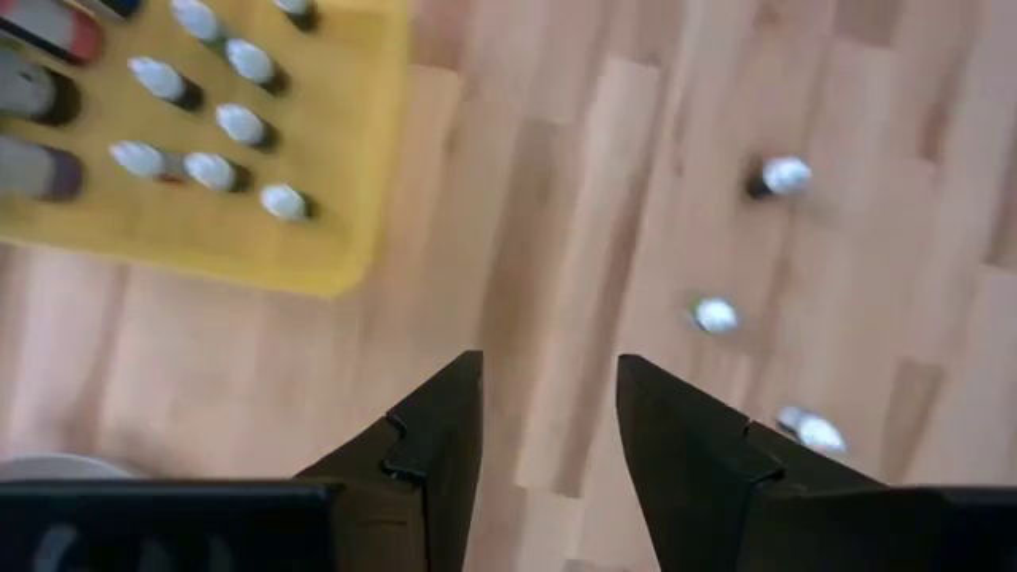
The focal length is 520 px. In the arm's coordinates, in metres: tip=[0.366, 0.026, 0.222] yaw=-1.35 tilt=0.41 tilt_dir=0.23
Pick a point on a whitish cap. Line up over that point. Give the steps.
Whitish cap: pixel (210, 169)
Going straight down, the gripper lands at: (531, 343)
Error right in the picture ≈ -0.176 m
Error up in the picture ≈ 0.097 m
Picture right, in the arm's axes = (cos(yaw), sin(yaw)) = (cos(-1.35), sin(-1.35)) = (0.219, -0.976)
Picture up, in the arm's axes = (-sin(yaw), cos(yaw)) = (0.976, 0.219)
Move = error right · picture right + error up · picture up = -0.176 · (0.219, -0.976) + 0.097 · (0.976, 0.219) = (0.056, 0.193) m
Target = tip + move = (0.366, 0.026) + (0.056, 0.193) = (0.422, 0.219) m
Distance to move = √(0.056² + 0.193²) = 0.201 m
Lined up before moving (within 0.02 m)? 0.201 ≥ 0.02, so no
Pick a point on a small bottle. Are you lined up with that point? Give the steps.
Small bottle: pixel (156, 77)
Going straight down, the gripper lands at: (531, 343)
Error right in the picture ≈ -0.206 m
Error up in the picture ≈ 0.148 m
Picture right, in the arm's axes = (cos(yaw), sin(yaw)) = (cos(-1.35), sin(-1.35)) = (0.219, -0.976)
Picture up, in the arm's axes = (-sin(yaw), cos(yaw)) = (0.976, 0.219)
Move = error right · picture right + error up · picture up = -0.206 · (0.219, -0.976) + 0.148 · (0.976, 0.219) = (0.099, 0.233) m
Target = tip + move = (0.366, 0.026) + (0.099, 0.233) = (0.465, 0.259) m
Distance to move = √(0.099² + 0.233²) = 0.253 m
Lined up (within 0.02 m)? 0.253 ≥ 0.02, so no
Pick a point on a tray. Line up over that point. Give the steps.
Tray: pixel (181, 228)
Going straight down, the gripper lands at: (531, 343)
Error right in the picture ≈ -0.218 m
Error up in the picture ≈ 0.073 m
Picture right, in the arm's axes = (cos(yaw), sin(yaw)) = (cos(-1.35), sin(-1.35)) = (0.219, -0.976)
Picture up, in the arm's axes = (-sin(yaw), cos(yaw)) = (0.976, 0.219)
Move = error right · picture right + error up · picture up = -0.218 · (0.219, -0.976) + 0.073 · (0.976, 0.219) = (0.024, 0.229) m
Target = tip + move = (0.366, 0.026) + (0.024, 0.229) = (0.390, 0.255) m
Distance to move = √(0.024² + 0.229²) = 0.230 m
Lined up before moving (within 0.02 m)? 0.230 ≥ 0.02, so no
